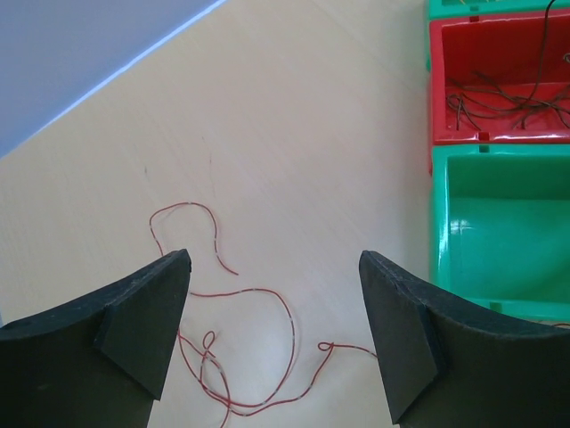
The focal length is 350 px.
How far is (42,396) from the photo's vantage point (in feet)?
0.206

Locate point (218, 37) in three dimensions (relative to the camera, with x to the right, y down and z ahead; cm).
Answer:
(-8.8, -23.2, 44.4)

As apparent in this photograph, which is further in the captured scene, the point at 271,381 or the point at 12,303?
the point at 12,303

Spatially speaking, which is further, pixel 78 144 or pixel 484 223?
pixel 78 144

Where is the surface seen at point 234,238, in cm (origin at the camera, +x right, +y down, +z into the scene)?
(-5.3, 2.0, 35.3)

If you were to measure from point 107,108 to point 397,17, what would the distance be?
37.3cm

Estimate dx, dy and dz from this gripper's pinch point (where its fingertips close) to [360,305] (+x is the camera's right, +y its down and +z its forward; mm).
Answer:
(70, 60, 158)

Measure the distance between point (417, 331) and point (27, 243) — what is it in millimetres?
462

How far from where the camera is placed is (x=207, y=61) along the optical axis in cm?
43.5

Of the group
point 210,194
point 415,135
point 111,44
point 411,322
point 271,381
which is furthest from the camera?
point 111,44

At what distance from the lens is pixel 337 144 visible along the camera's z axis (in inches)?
14.30

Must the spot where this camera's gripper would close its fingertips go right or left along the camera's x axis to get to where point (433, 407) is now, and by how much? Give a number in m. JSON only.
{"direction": "right", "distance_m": 0.039}

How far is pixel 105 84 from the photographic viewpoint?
1.505 ft

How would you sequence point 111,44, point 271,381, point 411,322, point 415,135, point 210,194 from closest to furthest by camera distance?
1. point 411,322
2. point 271,381
3. point 415,135
4. point 210,194
5. point 111,44

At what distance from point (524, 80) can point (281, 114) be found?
0.796ft

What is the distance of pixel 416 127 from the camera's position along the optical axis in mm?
351

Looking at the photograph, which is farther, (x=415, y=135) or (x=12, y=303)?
(x=12, y=303)

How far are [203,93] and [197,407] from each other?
340mm

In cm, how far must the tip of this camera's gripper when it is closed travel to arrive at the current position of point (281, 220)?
20.0

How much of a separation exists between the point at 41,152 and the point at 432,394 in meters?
0.521

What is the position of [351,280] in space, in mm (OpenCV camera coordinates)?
(58, 56, 316)

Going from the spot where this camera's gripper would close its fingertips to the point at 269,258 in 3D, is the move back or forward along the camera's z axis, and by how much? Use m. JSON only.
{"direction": "forward", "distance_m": 0.190}

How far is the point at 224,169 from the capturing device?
0.380 meters

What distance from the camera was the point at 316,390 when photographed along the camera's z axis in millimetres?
293

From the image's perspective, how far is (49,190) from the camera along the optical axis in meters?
0.421

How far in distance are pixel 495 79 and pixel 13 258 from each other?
0.556m

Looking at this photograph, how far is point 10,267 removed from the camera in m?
0.398
